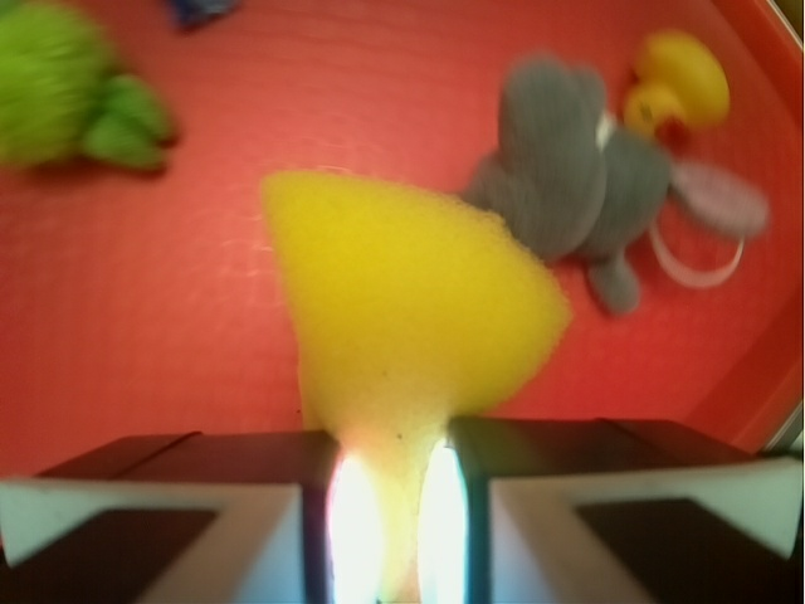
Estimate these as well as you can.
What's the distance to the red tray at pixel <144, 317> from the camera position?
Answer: 0.12 meters
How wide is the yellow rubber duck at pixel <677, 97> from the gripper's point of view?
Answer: 0.03 meters
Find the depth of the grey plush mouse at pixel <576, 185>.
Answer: 0.09 meters
